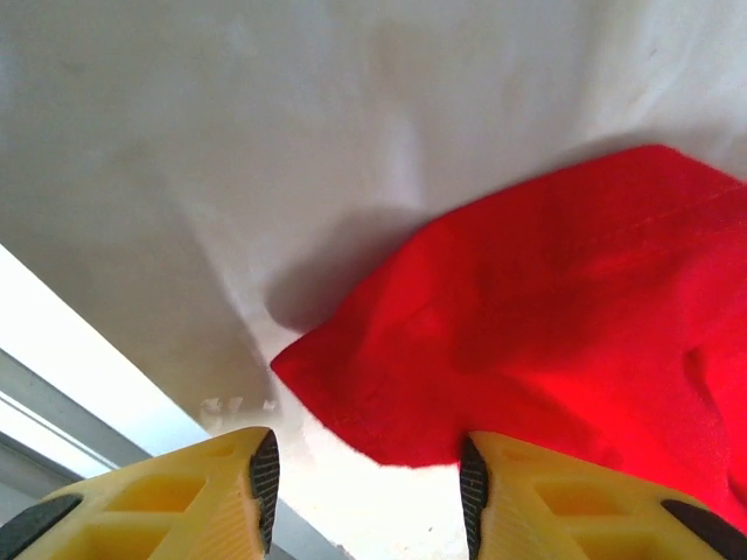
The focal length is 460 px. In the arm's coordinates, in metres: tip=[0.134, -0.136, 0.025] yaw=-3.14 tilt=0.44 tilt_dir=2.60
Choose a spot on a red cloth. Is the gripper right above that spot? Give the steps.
Red cloth: at (564, 315)
Where the gripper would land: (343, 392)
Error right in the picture ≈ 0.042 m
Error up in the picture ≈ 0.024 m
Picture right, in the arm's axes = (cos(yaw), sin(yaw)) = (cos(-3.14), sin(-3.14)) = (-1.000, -0.002)
Picture up, in the arm's axes = (-sin(yaw), cos(yaw)) = (0.002, -1.000)
Move = error right · picture right + error up · picture up = 0.042 · (-1.000, -0.002) + 0.024 · (0.002, -1.000) = (-0.042, -0.024) m
New position = tip + move = (0.134, -0.136) + (-0.042, -0.024) = (0.092, -0.160) m
Length of the move = √((-0.042)² + (-0.024)²) = 0.048 m
Lined up (within 0.02 m)? 0.048 ≥ 0.02, so no
